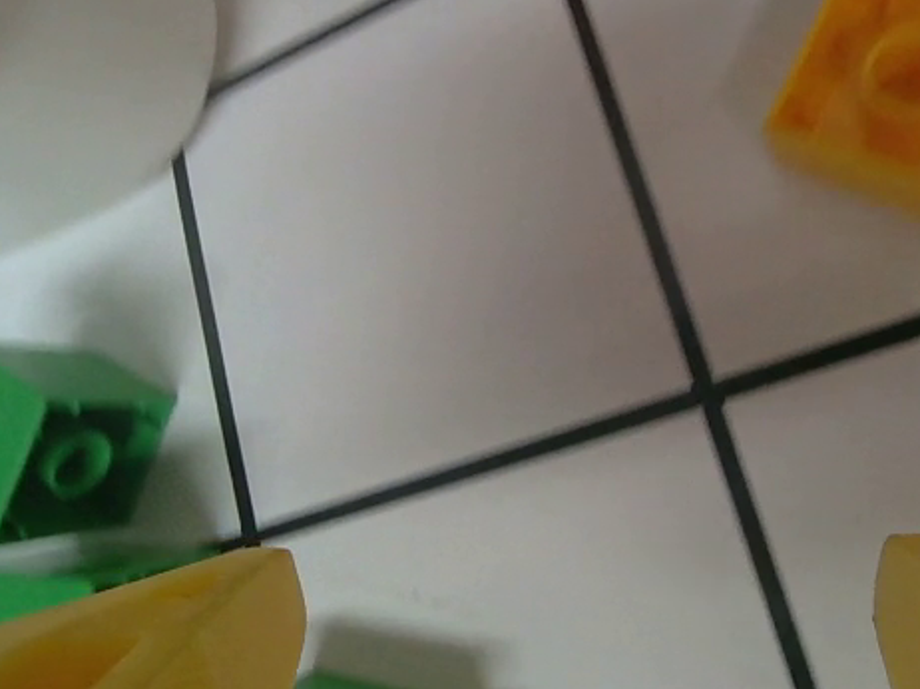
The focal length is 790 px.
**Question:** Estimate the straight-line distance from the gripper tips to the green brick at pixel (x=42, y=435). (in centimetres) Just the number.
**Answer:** 11.7

